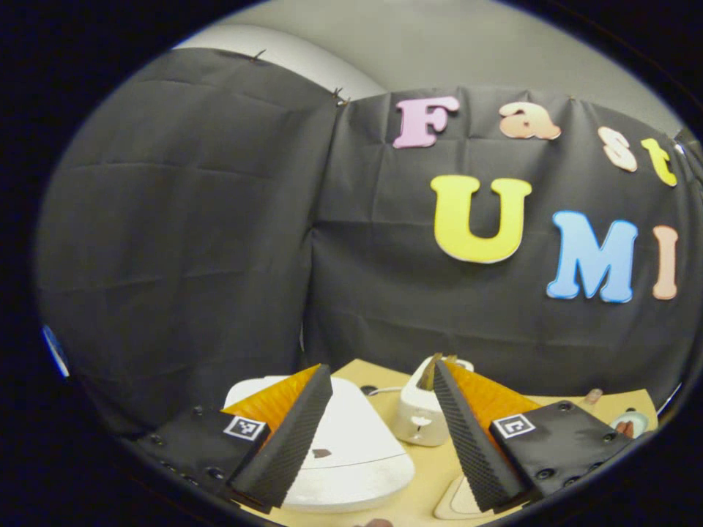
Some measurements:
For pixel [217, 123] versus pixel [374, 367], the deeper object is pixel [374, 367].
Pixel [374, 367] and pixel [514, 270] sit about 606 mm from each other.
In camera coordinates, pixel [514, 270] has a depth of 540 mm.
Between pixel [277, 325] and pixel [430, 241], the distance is 615 mm.
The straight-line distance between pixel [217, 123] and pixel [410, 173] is 684 mm.
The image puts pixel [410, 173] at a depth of 719 mm.
